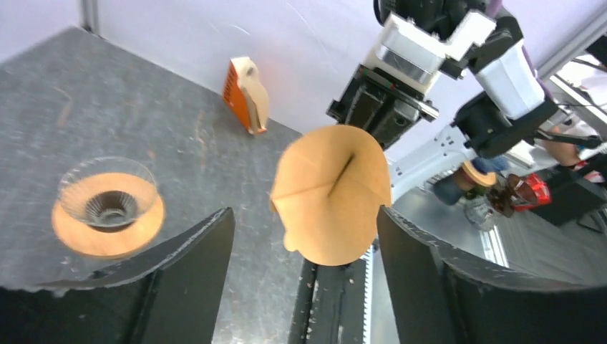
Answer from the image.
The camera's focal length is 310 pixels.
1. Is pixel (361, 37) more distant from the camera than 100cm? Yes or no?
No.
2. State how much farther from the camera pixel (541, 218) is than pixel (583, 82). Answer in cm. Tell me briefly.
Roughly 195.8cm farther from the camera.
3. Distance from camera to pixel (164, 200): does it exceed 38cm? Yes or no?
Yes.
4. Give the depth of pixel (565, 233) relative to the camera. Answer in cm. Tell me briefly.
285.3cm or so.
